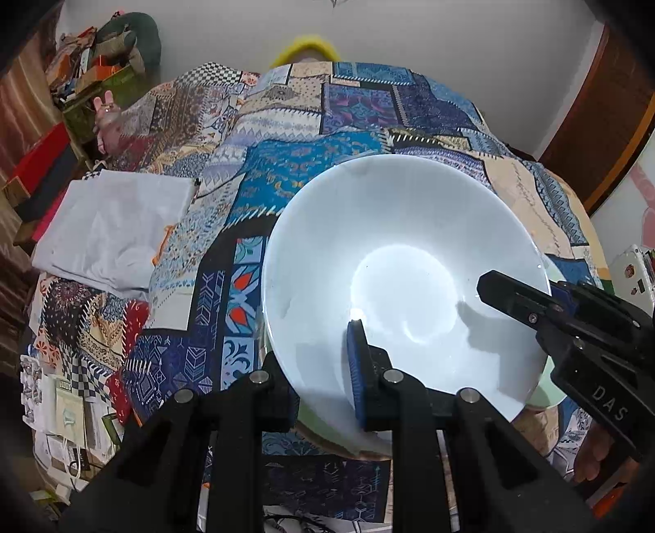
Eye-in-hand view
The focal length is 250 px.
Q1. Using depth, how far is the large white bowl at (392, 254) from the folded white cloth at (114, 229) in meters? Digits only.
A1. 0.543

Q2. Estimate how far the point at (357, 59) lies from the point at (143, 407) in the physical scene. [meters] Digits only.
A2. 1.671

Q3. Tell me the distance between the camera and the large white bowl at (392, 254). [meters] Digits only.
A3. 0.147

Q4. In the actual world, the point at (171, 332) is how far from the point at (382, 417) in meters? Digits only.
A4. 0.204

Q5. what is distance of the folded white cloth at (114, 229) to the camera
[meters] Digits only.
A5. 0.381

Q6. What's the depth to the point at (171, 332) in meters? Digits only.
A6. 0.191

